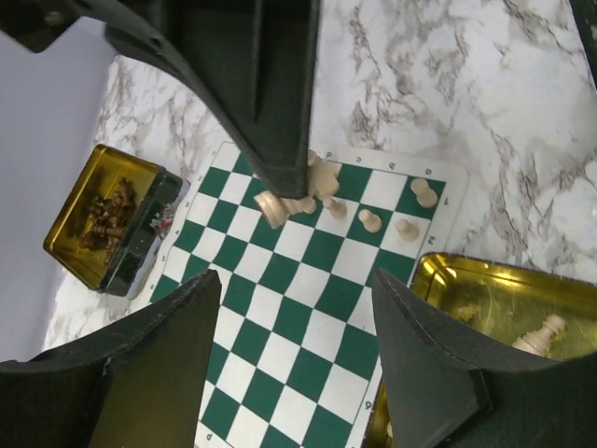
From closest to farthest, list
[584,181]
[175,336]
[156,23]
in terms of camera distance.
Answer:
[175,336] → [156,23] → [584,181]

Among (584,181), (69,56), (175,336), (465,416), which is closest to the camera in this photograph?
(465,416)

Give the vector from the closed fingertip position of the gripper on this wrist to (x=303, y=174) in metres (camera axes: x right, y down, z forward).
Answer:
(0.003, -0.041, 0.018)

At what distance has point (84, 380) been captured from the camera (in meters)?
0.06

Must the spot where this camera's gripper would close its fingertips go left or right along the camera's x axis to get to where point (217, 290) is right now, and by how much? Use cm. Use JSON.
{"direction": "left", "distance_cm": 2.8}

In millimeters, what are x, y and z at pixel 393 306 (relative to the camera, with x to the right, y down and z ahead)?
(26, 22, 109)

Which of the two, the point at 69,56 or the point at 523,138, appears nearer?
the point at 523,138

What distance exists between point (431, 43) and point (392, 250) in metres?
0.23

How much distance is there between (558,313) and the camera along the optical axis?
27.4cm

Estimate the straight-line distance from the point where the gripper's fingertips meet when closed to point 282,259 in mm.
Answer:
270

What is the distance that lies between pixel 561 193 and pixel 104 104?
0.73 meters

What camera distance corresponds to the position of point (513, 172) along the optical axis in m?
0.33

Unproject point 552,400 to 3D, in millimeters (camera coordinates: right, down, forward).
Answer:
(28, 20, 43)

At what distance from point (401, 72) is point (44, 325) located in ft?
1.99

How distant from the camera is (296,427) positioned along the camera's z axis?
0.35 meters

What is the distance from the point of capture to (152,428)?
0.281 ft

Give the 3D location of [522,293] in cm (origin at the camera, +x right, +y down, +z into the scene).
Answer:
(16.6, 5.1, 29.0)

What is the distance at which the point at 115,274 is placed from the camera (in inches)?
19.29

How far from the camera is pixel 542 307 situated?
280 mm

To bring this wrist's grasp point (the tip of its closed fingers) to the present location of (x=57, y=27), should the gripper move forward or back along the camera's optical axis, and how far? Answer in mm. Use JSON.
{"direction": "forward", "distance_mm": 63}

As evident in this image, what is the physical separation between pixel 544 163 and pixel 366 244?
0.16 m

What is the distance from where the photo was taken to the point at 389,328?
115mm

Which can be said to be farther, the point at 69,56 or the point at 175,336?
the point at 69,56

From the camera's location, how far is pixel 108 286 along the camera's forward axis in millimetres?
486

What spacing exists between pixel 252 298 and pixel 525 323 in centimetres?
25.2

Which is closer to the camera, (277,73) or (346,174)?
(277,73)
